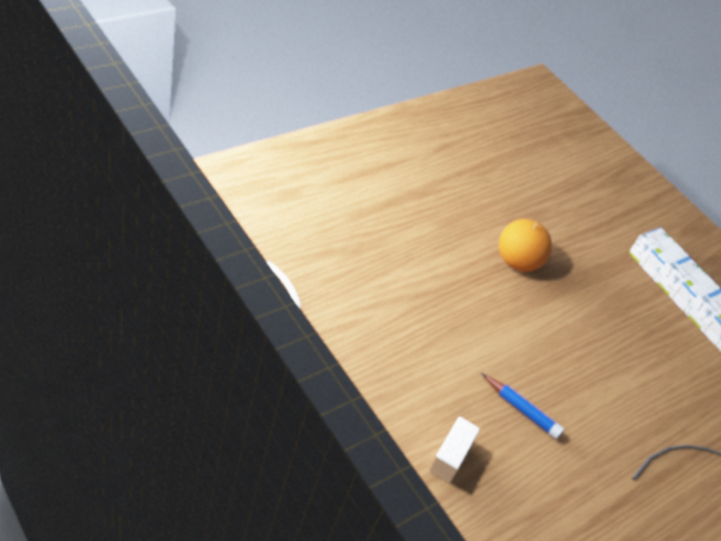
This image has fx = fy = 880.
Of the surface at (665, 239) and the surface at (232, 136), the one with the larger depth is the surface at (232, 136).
From the viewpoint of this photo, the marker at (525, 407) is 3.4 ft away.
Depth comparison of the surface at (656, 141) and the surface at (602, 538): the farther is the surface at (656, 141).
For the surface at (690, 290) versus the surface at (289, 70), the deeper object is the surface at (289, 70).
